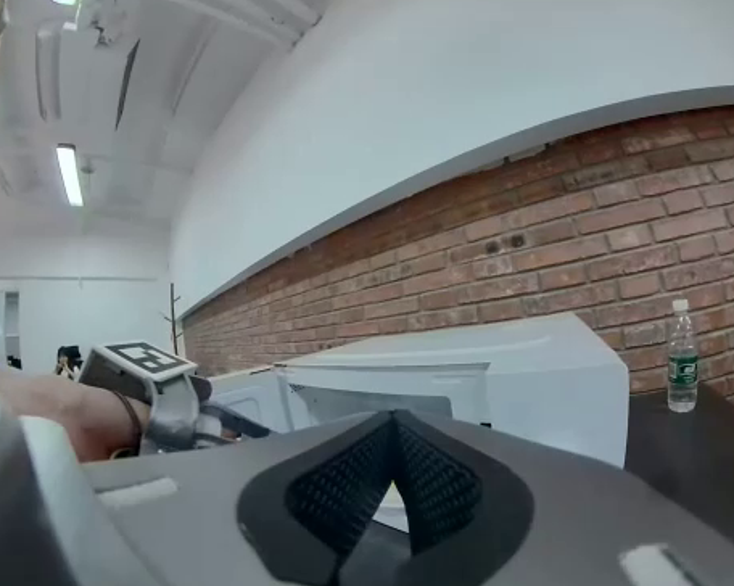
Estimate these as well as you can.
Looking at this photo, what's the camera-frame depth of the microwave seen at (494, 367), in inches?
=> 6 inches
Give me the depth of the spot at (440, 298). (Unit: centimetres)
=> 71 centimetres
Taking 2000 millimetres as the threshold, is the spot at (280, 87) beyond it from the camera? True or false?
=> false
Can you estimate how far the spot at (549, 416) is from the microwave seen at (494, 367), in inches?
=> 2 inches
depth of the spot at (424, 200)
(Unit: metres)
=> 0.74 metres
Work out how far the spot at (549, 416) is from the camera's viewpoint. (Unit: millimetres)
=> 128 millimetres
